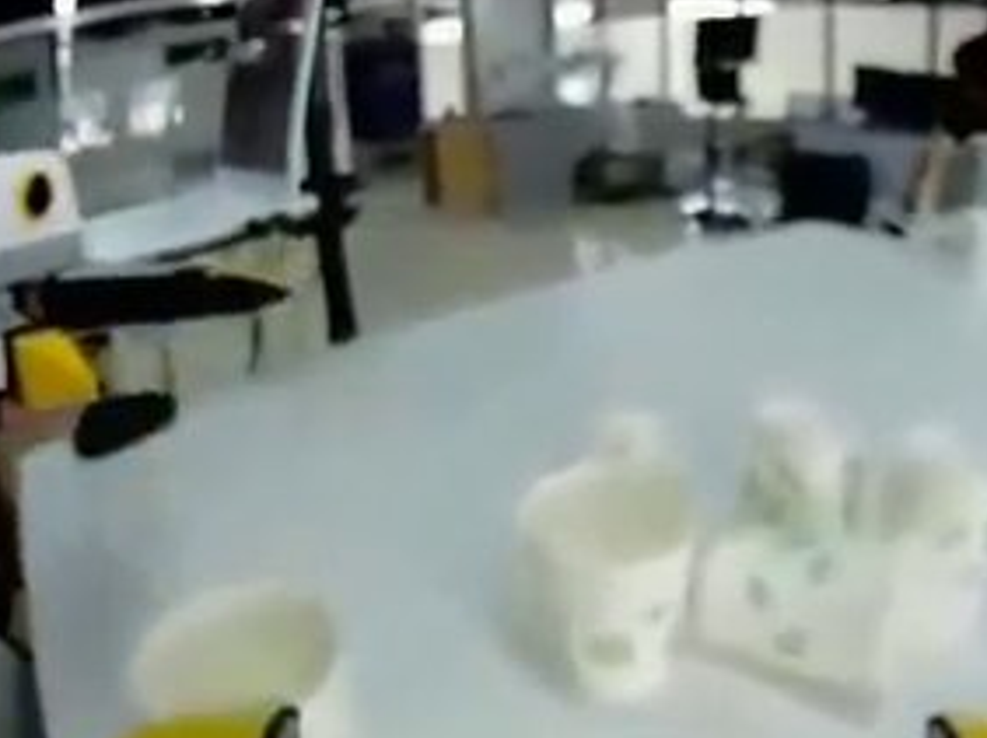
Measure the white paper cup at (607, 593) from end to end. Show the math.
Physical size ≈ 10.1 cm
Edge pixels: (607, 459), (607, 697)
Apparent size = 697 − 459 = 238 px
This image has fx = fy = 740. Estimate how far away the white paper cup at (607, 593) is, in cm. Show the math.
Depth = focal length × physical size ÷ apparent size = 740 × 10.1 ÷ 238 = 31.4 cm
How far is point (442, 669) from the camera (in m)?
0.312
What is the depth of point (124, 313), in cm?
30.9
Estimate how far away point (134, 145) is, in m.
4.906
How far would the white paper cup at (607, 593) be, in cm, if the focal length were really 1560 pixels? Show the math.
Depth = focal length × physical size ÷ apparent size = 1560 × 10.1 ÷ 238 = 66.2 cm
